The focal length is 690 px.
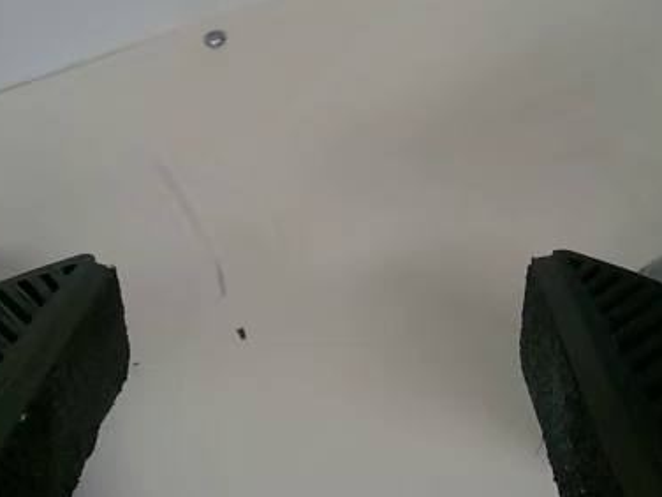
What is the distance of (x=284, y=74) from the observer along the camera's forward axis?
0.44m

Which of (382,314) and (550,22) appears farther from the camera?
(550,22)

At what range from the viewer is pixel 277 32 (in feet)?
1.50

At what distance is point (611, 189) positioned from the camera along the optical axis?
382 millimetres

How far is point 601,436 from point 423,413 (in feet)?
0.90

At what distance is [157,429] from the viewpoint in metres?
0.36

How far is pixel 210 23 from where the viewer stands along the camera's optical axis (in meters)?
0.47

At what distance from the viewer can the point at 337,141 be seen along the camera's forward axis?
16.43 inches

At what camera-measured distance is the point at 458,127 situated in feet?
1.35

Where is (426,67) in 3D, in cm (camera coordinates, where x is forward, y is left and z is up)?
(43.1, -6.2, 11.5)

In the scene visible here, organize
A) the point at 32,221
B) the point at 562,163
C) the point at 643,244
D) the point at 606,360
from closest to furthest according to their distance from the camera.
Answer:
the point at 606,360, the point at 643,244, the point at 562,163, the point at 32,221

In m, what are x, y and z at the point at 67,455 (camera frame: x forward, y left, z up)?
(0.100, 0.037, -0.029)

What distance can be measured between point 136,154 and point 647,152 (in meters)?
0.31

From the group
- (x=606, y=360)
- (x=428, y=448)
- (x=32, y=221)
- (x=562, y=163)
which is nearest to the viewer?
(x=606, y=360)

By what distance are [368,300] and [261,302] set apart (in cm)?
5.9

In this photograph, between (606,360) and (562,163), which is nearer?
(606,360)

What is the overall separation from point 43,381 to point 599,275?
0.272 ft

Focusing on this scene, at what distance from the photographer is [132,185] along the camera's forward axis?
42.3cm

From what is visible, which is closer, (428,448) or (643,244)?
(428,448)

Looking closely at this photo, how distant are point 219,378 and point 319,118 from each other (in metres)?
0.17

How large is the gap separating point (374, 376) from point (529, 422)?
0.08m

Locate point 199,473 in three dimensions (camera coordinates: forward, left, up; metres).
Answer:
(0.349, 0.064, -0.111)

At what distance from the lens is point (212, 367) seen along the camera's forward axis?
14.59 inches
